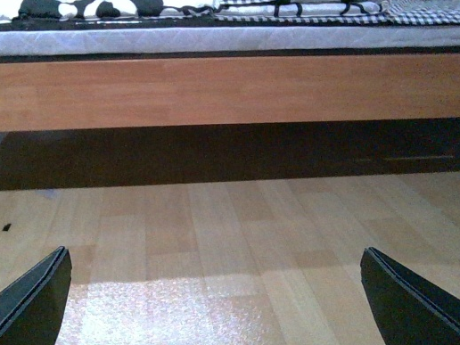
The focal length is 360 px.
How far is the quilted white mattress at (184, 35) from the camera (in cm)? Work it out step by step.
True size ≈ 5.4 cm
Edges: (184, 27), (184, 51)
Apparent size = 51 - 27 = 24 px
Depth = focal length × true size / apparent size = 360 × 5.4 / 24 = 81.0 cm
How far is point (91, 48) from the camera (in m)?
0.834
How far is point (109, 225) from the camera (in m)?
1.000
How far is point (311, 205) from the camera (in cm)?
107.5
